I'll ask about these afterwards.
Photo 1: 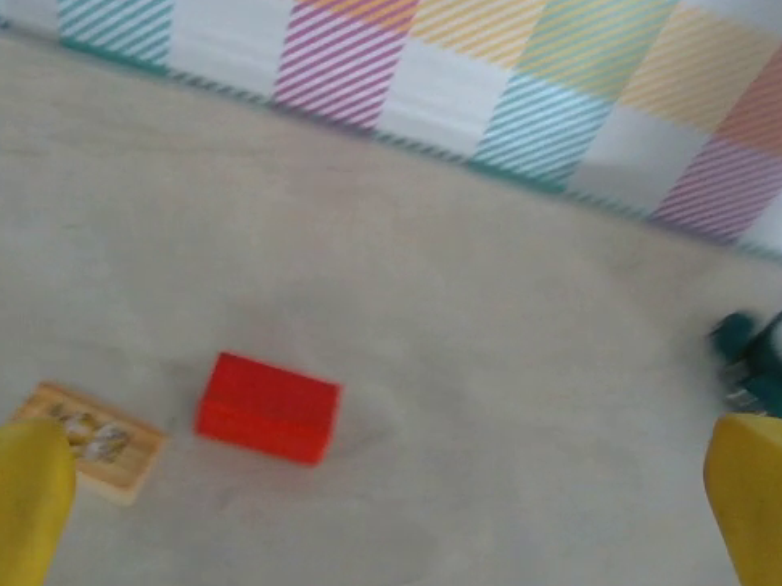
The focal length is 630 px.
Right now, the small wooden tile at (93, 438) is 8.7 in from the gripper tips.
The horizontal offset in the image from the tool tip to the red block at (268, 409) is 2.0 in left.
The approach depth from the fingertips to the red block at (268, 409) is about 5.9 in.
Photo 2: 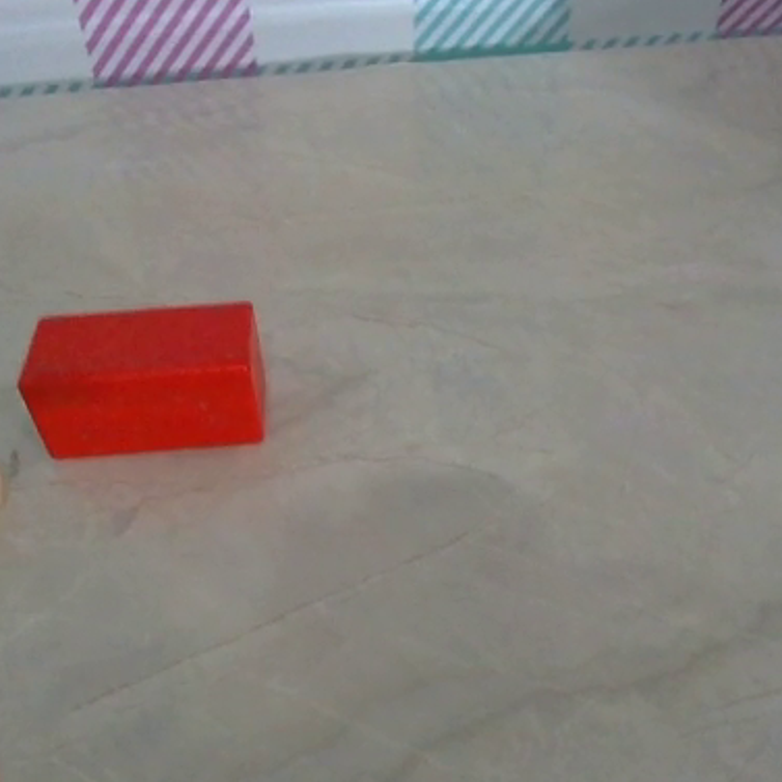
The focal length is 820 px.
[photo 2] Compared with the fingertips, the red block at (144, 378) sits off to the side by 2.5 in left.
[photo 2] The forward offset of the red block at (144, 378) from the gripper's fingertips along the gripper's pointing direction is 5.1 in.
